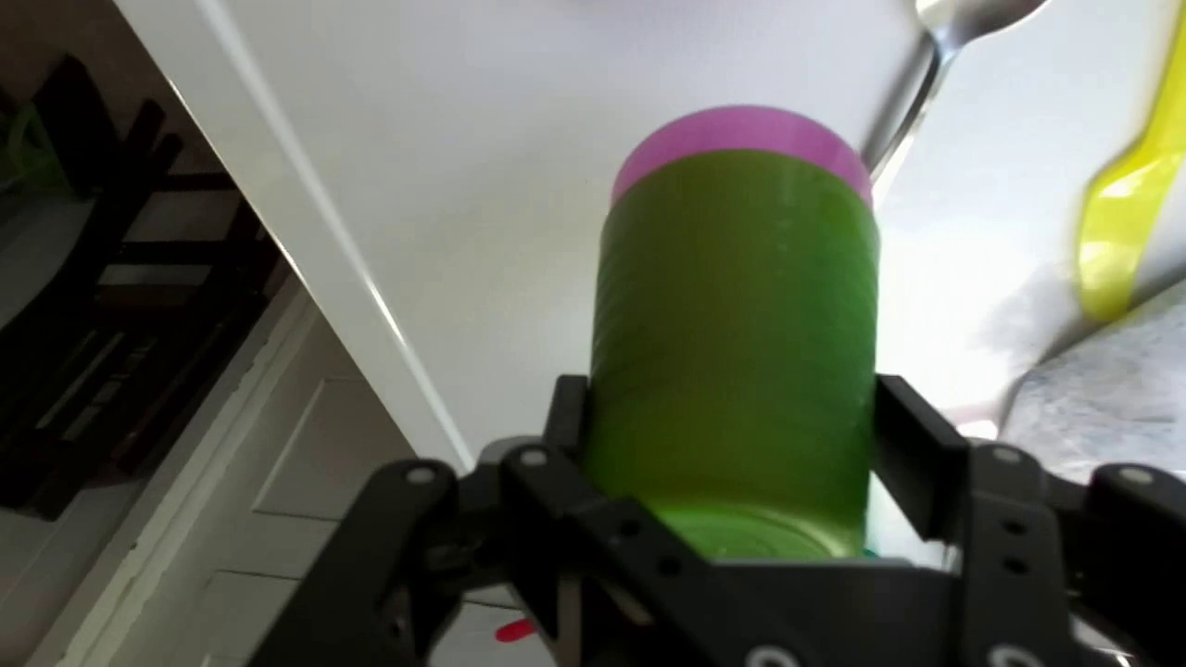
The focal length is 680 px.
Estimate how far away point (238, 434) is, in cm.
109.1
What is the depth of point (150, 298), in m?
1.181
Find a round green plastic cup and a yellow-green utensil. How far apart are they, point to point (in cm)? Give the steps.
Round green plastic cup: pixel (735, 318), depth ~ 13.0 cm
Yellow-green utensil: pixel (1130, 186), depth ~ 22.3 cm
Gap across the image ~ 15.5 cm
Depth gap = 22.3 - 13.0 = 9.3 cm
Straight-line distance = sqrt(gap across the image**2 + depth gap**2) = sqrt(15.5**2 + 9.3**2) = 18.1 cm
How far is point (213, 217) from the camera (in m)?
1.338
